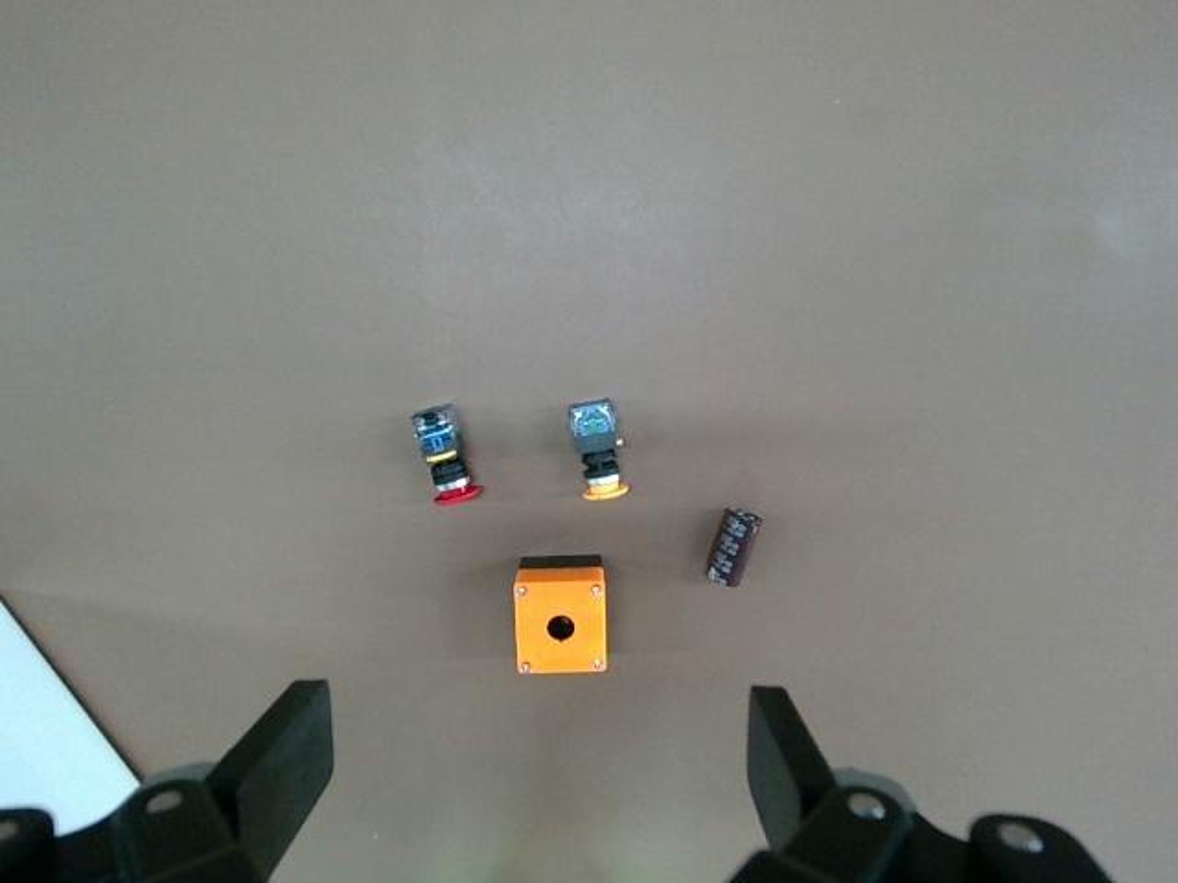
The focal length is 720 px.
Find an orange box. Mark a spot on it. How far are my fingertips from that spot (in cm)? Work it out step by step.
Where the fingertips would meet: pixel (546, 703), depth ≈ 16.4 cm
Orange box: pixel (558, 589), depth ≈ 56.1 cm
Ahead = object depth - fingertip depth = 56.1 - 16.4 = 39.7 cm
Right of the fingertips ≈ -1.7 cm
Down from the fingertips ≈ 5.5 cm
Distance = √(ahead² + right² + down²) = √(39.7² + (-1.7)² + 5.5²) = 40.1 cm
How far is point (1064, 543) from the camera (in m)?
0.625
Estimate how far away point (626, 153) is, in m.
0.554
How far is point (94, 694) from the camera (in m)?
0.633
